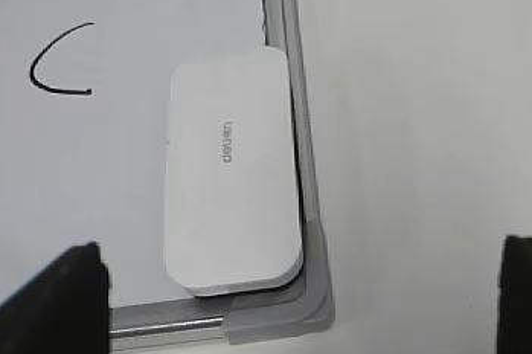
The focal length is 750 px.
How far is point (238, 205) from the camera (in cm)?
33.2
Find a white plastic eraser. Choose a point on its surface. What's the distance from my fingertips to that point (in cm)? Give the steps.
Where the fingertips would meet: at (299, 290), depth ≈ 12.1 cm
White plastic eraser: at (233, 238), depth ≈ 32.4 cm
Forward = object depth - fingertip depth = 32.4 - 12.1 = 20.3 cm
Right of the fingertips ≈ -3.0 cm
Down from the fingertips ≈ 2.0 cm
Distance = √(forward² + right² + down²) = √(20.3² + (-3.0)² + 2.0²) = 20.6 cm
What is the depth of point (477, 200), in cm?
36.6
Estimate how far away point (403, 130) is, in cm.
39.4
